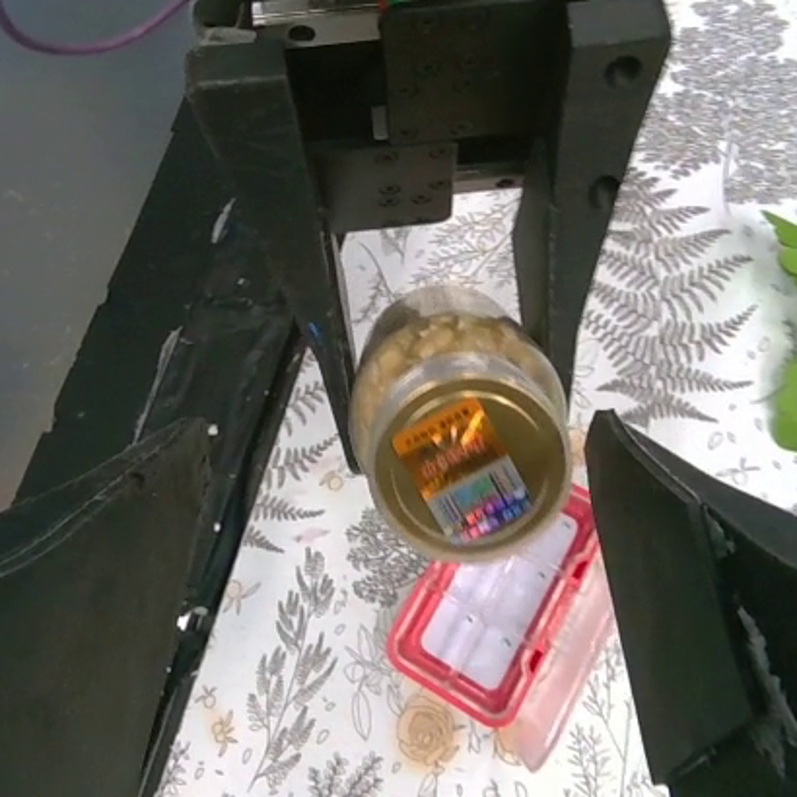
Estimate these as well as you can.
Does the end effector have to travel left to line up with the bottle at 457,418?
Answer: no
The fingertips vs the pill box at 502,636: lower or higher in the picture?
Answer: In the picture, the fingertips appear higher than the pill box at 502,636.
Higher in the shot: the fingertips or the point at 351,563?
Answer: The fingertips are higher in the shot.
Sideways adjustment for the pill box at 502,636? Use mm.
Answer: Just about 47mm right.
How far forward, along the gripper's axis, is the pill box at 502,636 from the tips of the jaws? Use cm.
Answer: 4.1cm ahead.
